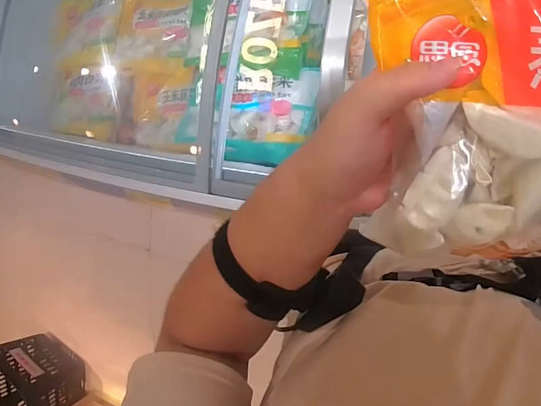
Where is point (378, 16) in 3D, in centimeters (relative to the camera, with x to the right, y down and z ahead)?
(5.9, -11.0, 22.2)

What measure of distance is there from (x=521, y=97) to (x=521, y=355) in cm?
19.0

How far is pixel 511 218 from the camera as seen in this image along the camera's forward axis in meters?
0.23

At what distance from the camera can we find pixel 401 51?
0.22 meters

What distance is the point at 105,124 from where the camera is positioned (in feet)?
3.01

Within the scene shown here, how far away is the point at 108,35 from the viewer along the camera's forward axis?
33.90 inches

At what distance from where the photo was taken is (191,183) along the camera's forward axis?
571 mm

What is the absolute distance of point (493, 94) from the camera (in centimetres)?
20.8

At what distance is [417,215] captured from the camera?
0.803ft

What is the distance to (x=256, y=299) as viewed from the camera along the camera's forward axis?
305mm

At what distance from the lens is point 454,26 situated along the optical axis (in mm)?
203

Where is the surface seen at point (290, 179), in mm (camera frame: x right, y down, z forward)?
(12, -14, 257)

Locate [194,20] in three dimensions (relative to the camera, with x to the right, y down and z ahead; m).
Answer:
(-0.173, -0.346, 0.770)
